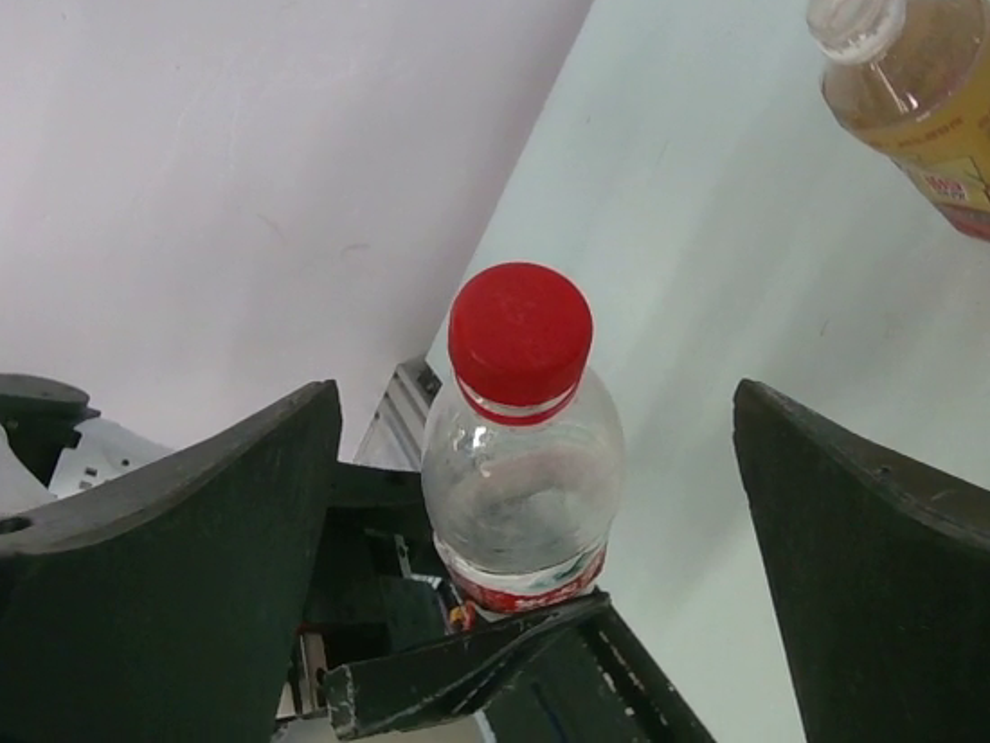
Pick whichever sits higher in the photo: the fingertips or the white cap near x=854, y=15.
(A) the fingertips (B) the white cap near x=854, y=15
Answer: B
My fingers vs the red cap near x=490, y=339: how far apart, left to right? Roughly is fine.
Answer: left 0.01 meters
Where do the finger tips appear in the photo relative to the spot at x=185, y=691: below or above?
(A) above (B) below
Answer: A
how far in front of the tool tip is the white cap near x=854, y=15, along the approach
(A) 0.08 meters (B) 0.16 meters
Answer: B
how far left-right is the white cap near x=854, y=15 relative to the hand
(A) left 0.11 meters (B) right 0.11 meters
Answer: B
